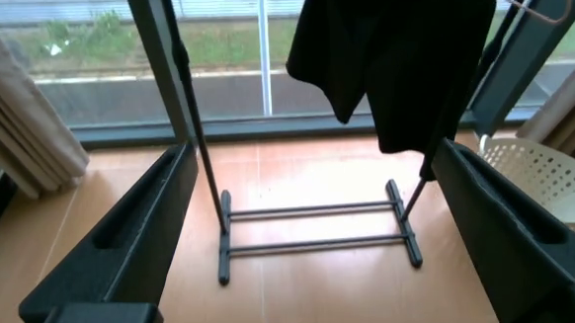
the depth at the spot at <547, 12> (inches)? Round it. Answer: 49
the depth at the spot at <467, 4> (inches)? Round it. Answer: 22
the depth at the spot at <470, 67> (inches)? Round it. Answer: 24
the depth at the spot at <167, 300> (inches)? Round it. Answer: 46
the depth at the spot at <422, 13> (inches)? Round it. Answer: 25
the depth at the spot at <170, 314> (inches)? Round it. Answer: 45
